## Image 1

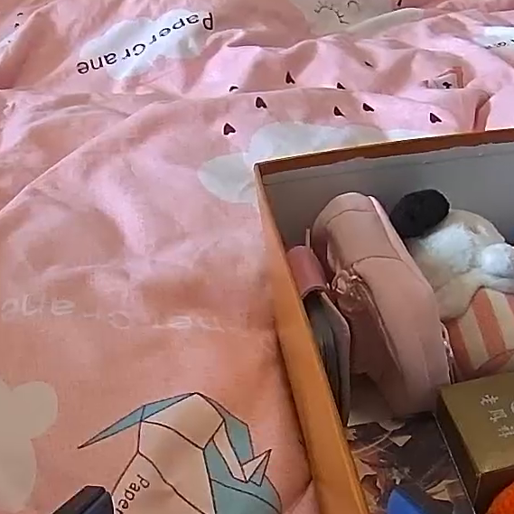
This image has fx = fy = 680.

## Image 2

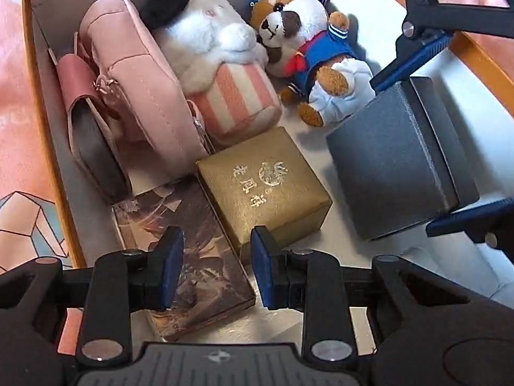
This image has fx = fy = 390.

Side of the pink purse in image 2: left.
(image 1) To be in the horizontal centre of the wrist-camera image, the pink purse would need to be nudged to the left.
